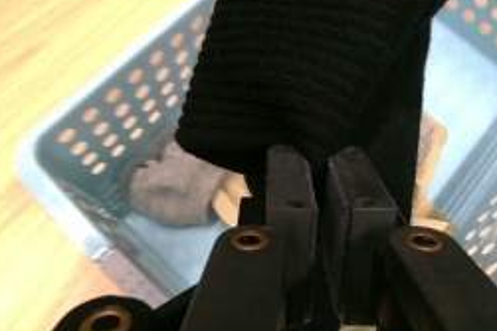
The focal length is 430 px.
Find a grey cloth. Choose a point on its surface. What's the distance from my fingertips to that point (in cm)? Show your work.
Where the fingertips would meet: at (321, 184), depth ≈ 11.2 cm
Grey cloth: at (173, 183), depth ≈ 25.2 cm
Ahead = object depth - fingertip depth = 25.2 - 11.2 = 14.0 cm
Right of the fingertips ≈ -7.4 cm
Down from the fingertips ≈ 0.2 cm
Total distance = √(ahead² + right² + down²) = √(14.0² + (-7.4)² + 0.2²) = 15.8 cm
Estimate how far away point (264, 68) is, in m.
0.102
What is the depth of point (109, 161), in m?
0.256
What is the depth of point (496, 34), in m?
0.309
